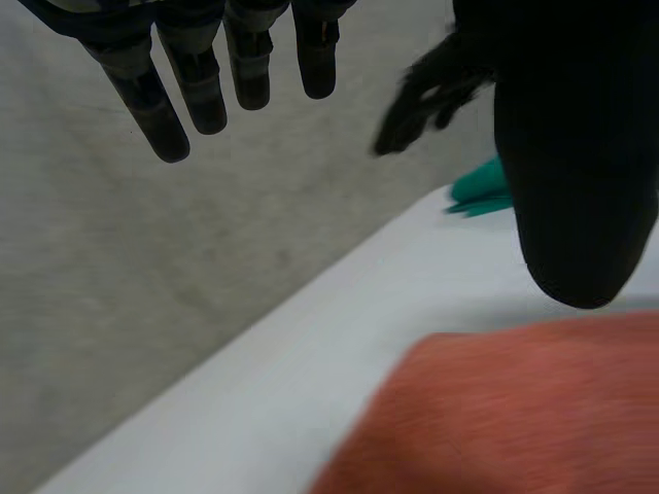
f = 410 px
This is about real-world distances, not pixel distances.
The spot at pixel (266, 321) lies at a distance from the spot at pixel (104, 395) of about 26.8 cm.
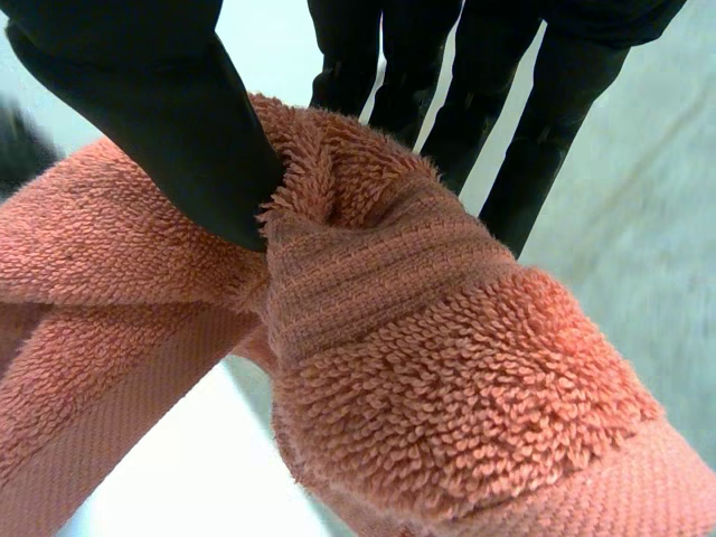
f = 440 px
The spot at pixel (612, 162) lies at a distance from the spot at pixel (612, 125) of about 6.7 cm.
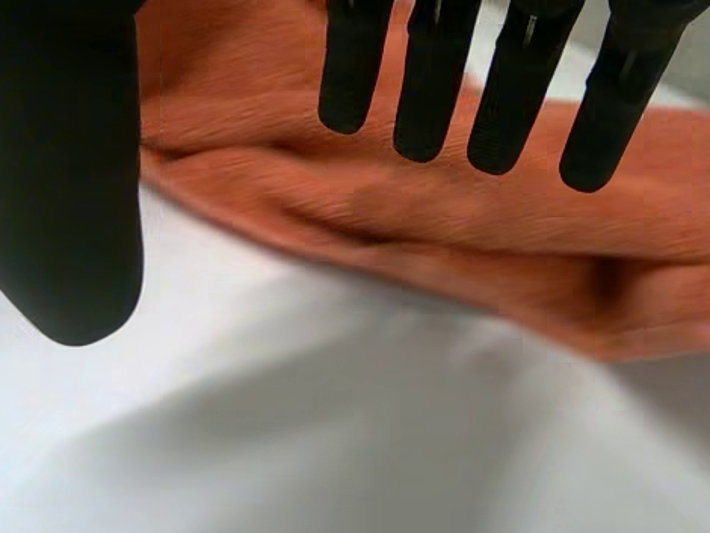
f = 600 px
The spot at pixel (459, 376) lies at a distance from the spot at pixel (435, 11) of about 11.1 cm.
